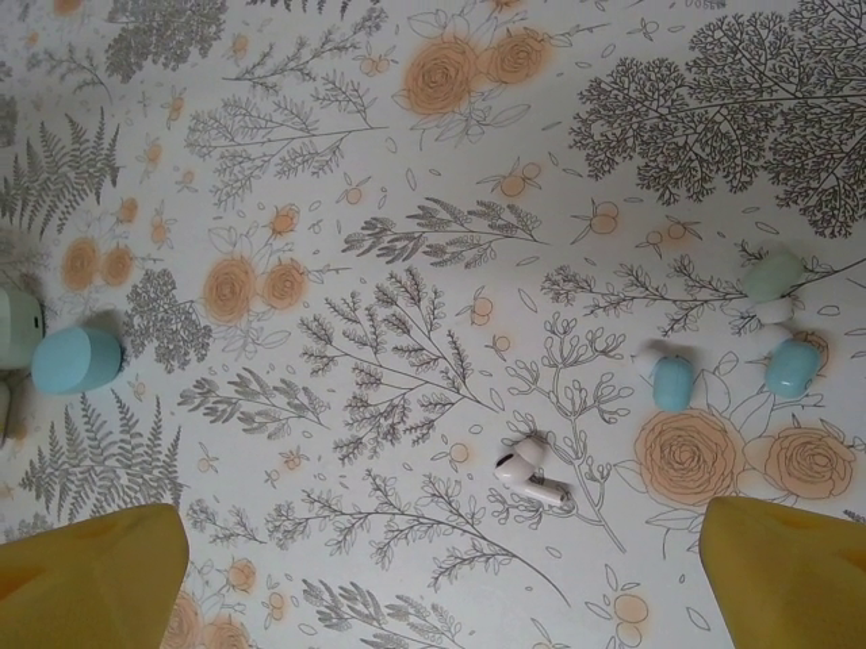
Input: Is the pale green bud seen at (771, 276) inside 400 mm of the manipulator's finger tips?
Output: yes
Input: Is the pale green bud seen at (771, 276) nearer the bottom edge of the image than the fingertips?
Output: no
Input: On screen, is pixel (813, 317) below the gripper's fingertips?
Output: no
